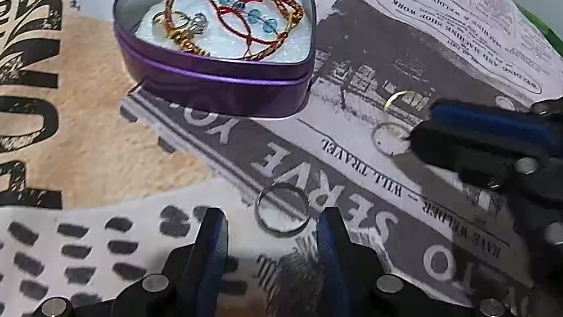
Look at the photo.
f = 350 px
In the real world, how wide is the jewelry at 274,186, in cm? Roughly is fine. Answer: To grasp the jewelry at 274,186, the gripper must open about 2 cm.
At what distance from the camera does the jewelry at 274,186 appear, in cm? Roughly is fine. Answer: Looking through the camera, the jewelry at 274,186 is about 14 cm away.
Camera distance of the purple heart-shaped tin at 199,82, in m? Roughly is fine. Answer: The distance between the lens and the purple heart-shaped tin at 199,82 is 0.14 m.
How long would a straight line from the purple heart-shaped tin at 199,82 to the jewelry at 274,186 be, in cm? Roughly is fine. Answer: A string stretched from the purple heart-shaped tin at 199,82 to the jewelry at 274,186 would measure 5 cm.
